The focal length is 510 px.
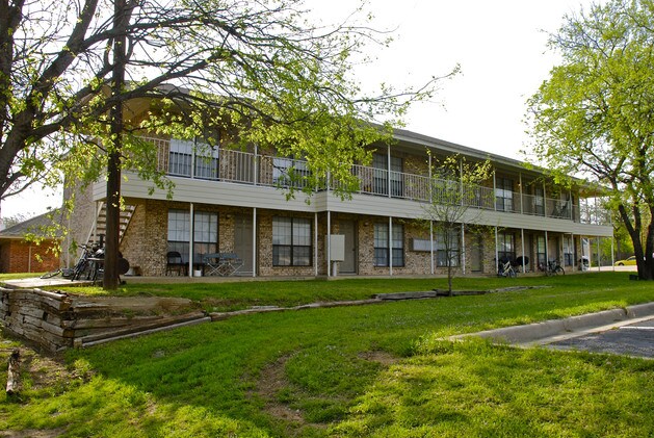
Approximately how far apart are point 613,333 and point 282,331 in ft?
15.8

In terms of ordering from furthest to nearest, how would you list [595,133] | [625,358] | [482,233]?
[482,233]
[595,133]
[625,358]

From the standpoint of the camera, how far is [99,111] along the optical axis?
8.46 m

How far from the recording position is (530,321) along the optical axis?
7.37m

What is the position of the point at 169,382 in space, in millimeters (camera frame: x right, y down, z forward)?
(-1903, 1978, 6135)

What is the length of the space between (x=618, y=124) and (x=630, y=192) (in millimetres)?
8361

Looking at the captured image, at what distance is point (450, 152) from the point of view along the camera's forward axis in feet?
72.9

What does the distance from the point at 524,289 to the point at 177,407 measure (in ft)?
45.6

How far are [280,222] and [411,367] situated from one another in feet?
45.5

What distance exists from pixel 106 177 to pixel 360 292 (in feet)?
22.3

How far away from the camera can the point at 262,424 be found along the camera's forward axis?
4422 mm

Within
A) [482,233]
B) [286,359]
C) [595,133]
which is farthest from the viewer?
[482,233]

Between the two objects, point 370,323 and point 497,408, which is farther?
point 370,323

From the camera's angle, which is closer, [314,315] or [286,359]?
[286,359]

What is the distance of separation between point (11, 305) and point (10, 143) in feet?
12.8

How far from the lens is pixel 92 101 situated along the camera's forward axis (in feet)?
31.2

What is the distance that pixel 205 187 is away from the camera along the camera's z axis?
52.0ft

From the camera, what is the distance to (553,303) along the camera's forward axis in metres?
10.3

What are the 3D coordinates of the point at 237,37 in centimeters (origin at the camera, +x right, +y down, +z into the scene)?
(-153, -310, 865)

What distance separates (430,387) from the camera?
4.56 meters

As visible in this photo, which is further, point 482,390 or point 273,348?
point 273,348

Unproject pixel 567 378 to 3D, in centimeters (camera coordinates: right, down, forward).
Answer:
(211, 140, 444)

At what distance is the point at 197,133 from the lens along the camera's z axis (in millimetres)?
10679
